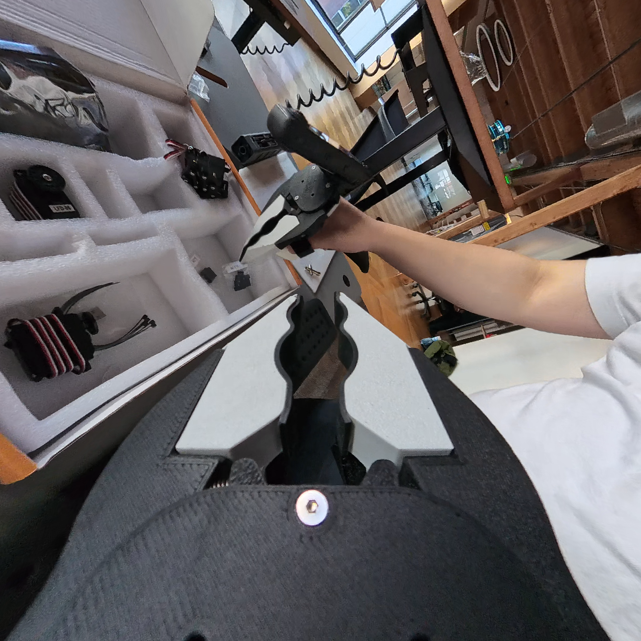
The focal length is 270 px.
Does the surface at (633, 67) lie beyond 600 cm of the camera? Nope.
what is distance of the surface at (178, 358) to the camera 24 cm.
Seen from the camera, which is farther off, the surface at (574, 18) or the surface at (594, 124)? The surface at (574, 18).
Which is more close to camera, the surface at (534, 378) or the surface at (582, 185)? The surface at (534, 378).
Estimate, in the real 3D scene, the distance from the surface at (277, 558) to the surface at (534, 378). 372 cm.
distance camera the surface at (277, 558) 4 cm.
